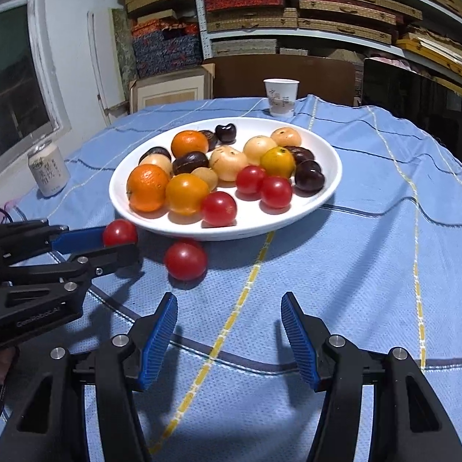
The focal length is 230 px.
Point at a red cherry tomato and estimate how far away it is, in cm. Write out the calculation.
Location: (184, 260)
Opposite edges: (163, 259), (206, 263)
Span in pixels = √((206 - 163)² + (263 - 259)²) = 43 px
True span ≈ 3.1 cm
Distance from the camera = focal length · true span / span in pixels = 230 · 3.1 / 43 = 16.6 cm
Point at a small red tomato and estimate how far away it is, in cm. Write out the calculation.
Location: (276, 188)
Opposite edges: (260, 190), (292, 194)
Span in pixels = √((292 - 260)² + (194 - 190)²) = 32 px
True span ≈ 2.8 cm
Distance from the camera = focal length · true span / span in pixels = 230 · 2.8 / 32 = 20.1 cm
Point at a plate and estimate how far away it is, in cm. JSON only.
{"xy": [327, 159], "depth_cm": 22.6}
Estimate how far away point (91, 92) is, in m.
1.039
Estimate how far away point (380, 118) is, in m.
0.416
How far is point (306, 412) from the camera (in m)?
0.093
